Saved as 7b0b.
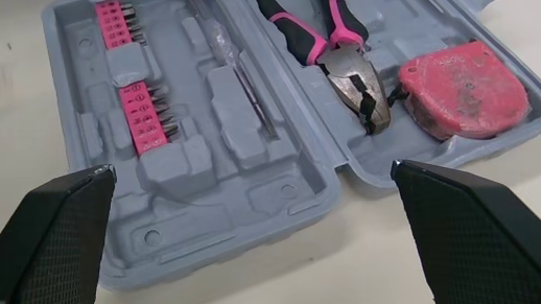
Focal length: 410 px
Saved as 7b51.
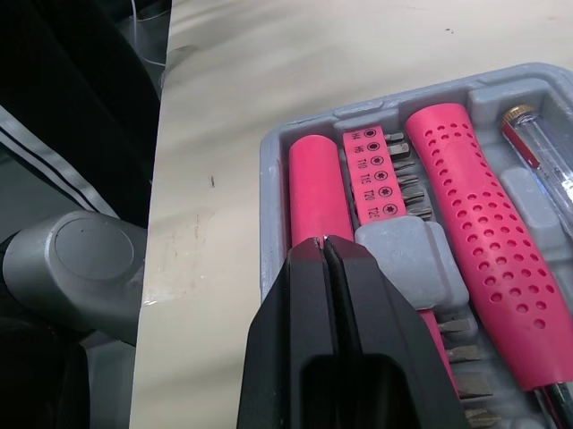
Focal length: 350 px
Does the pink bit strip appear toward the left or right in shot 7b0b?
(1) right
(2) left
(2)
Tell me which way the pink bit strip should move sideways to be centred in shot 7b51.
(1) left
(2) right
(1)
